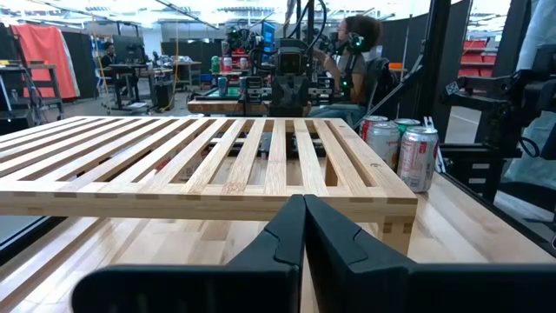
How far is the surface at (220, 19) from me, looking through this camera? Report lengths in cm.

512.7 cm

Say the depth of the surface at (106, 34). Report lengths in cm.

501.0 cm

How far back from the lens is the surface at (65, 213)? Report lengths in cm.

18.7 cm

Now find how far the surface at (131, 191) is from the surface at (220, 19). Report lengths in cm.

566.0 cm

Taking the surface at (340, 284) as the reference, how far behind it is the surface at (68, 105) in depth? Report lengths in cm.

512.4 cm

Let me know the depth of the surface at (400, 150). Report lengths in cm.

57.6 cm

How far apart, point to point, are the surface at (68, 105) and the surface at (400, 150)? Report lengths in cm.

630.6 cm

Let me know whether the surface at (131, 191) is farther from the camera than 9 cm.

Yes

